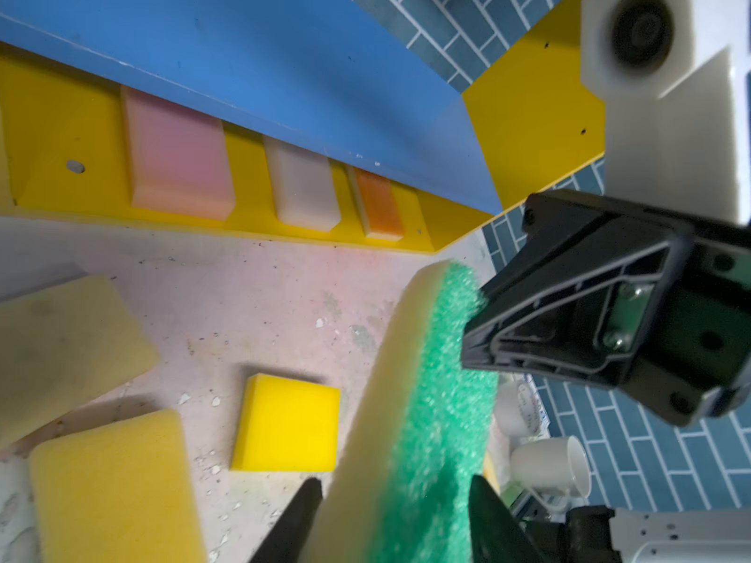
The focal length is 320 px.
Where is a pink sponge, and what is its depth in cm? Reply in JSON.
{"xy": [178, 156], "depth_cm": 25.5}
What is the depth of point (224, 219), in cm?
29.0
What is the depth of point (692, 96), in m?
0.095
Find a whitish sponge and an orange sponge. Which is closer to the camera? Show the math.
Whitish sponge: at (305, 190), depth: about 34.5 cm
Orange sponge: at (377, 204), depth: about 45.1 cm
Compare the depths: 34.5 < 45.1
Closer to the camera: whitish sponge
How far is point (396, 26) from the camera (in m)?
0.512
